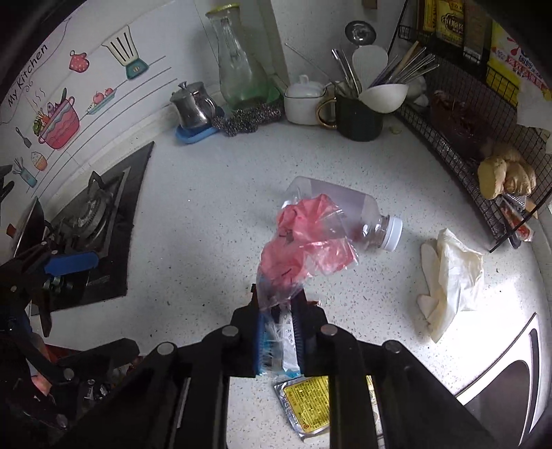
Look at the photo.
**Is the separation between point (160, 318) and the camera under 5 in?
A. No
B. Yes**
A. No

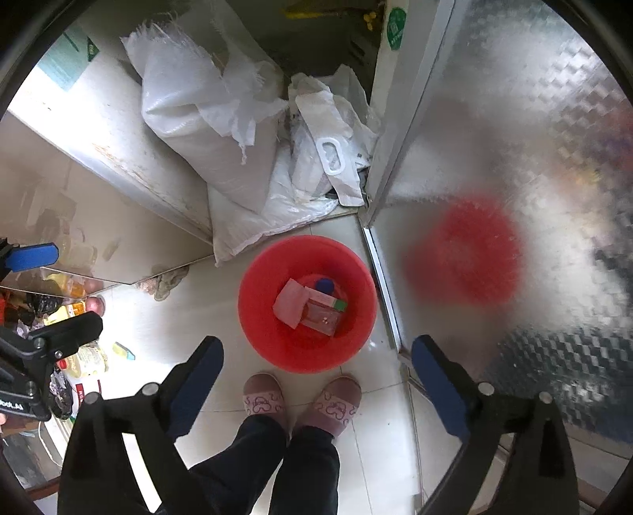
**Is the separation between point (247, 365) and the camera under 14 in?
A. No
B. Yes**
A. No

